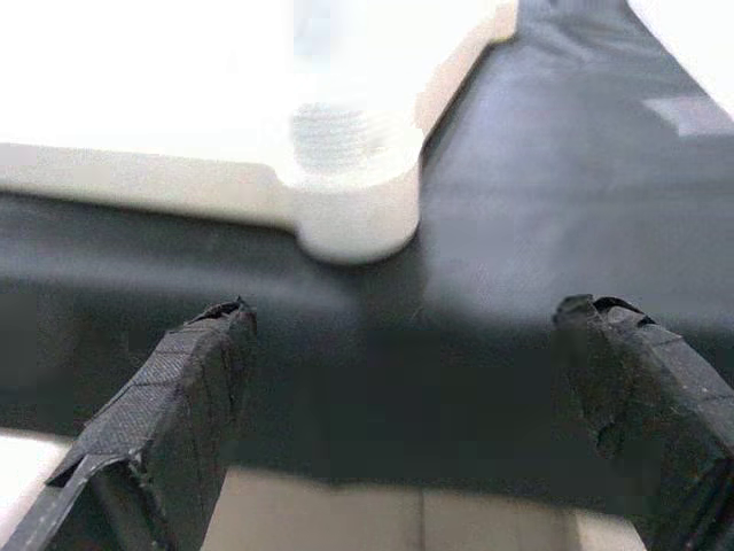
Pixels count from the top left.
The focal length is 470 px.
Input: I want to know how far the point at (x=287, y=117) is from the camera. (in centimetres) Round it.
Output: 17 cm.
Input: Checking: how far is the black-covered desk at (x=539, y=229) from my camera right now, in centimetres? Round it.
Output: 21 cm.
Input: I want to know how far the point at (x=322, y=220) is from the black-covered desk at (x=539, y=229). (in centimetres) Round it.
Output: 10 cm.
Input: Does the point at (x=470, y=242) fall at a range of less than 40 cm from the camera? Return a boolean.
Output: True
Input: I'd like the distance from the camera to the point at (x=364, y=258). (in centimetres) Round it.
Output: 20 cm.
Input: Estimate depth: the point at (x=271, y=176). (in centimetres) Round it.
Output: 20 cm.
Input: I want to know how far the point at (x=485, y=299) is from the camera. (in centimetres) Round it.
Output: 18 cm.
Input: Depth reading at the point at (x=189, y=303), in centimetres? Round it.
Output: 19 cm.
